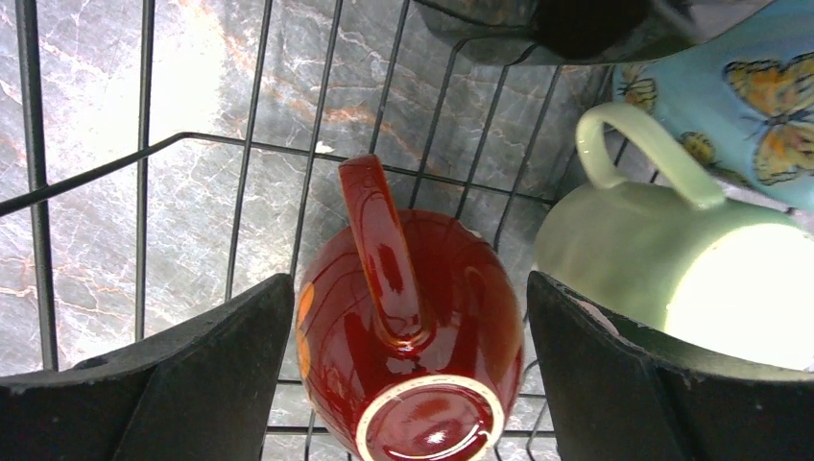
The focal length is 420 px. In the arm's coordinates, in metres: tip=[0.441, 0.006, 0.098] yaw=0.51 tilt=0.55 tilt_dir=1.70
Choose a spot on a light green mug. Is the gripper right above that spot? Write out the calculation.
Light green mug: at (690, 258)
Spot straight below the gripper: (408, 283)
Error right in the image: about 0.092 m
Error up in the image: about 0.011 m
Image right, in the arm's axes = (cos(yaw), sin(yaw)) = (cos(0.51), sin(0.51)) = (0.873, 0.488)
Image up, in the arm's axes = (-sin(yaw), cos(yaw)) = (-0.488, 0.873)
Move = error right * image right + error up * image up = 0.092 * (0.873, 0.488) + 0.011 * (-0.488, 0.873) = (0.075, 0.054) m
New position = tip + move = (0.441, 0.006) + (0.075, 0.054) = (0.516, 0.060) m
Distance to move = sqrt(0.075^2 + 0.054^2) = 0.092 m
Lined up (within 0.02 m)? 0.092 >= 0.02, so no
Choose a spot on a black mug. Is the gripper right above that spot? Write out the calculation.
Black mug: at (552, 33)
Spot straight below the gripper: (408, 283)
Error right in the image: about 0.033 m
Error up in the image: about 0.080 m
Image right, in the arm's axes = (cos(yaw), sin(yaw)) = (cos(0.51), sin(0.51)) = (0.873, 0.488)
Image up, in the arm's axes = (-sin(yaw), cos(yaw)) = (-0.488, 0.873)
Move = error right * image right + error up * image up = 0.033 * (0.873, 0.488) + 0.080 * (-0.488, 0.873) = (-0.010, 0.086) m
New position = tip + move = (0.441, 0.006) + (-0.010, 0.086) = (0.431, 0.092) m
Distance to move = sqrt((-0.010)^2 + 0.086^2) = 0.087 m
Lined up (within 0.02 m)? 0.087 >= 0.02, so no
